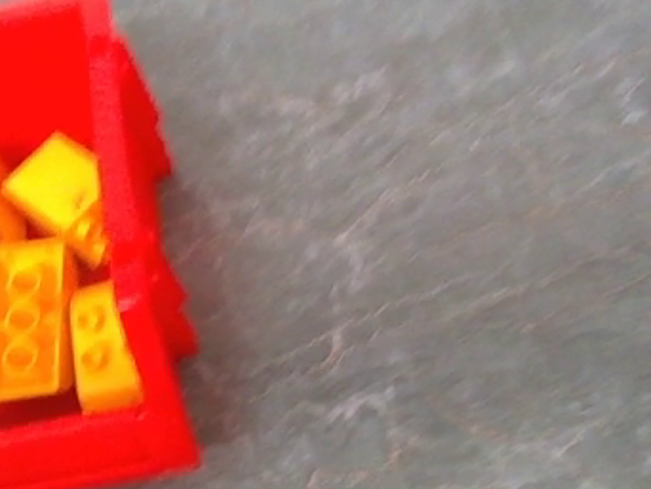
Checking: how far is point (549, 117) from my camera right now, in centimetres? It's 33.9 centimetres away.
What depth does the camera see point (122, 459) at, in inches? Roughly 9.8 inches from the viewpoint.
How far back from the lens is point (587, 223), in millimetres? It's 310 millimetres away.
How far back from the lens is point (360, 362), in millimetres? Its depth is about 291 millimetres.
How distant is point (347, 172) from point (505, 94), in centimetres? It's about 8.3 centimetres.
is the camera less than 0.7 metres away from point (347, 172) Yes.
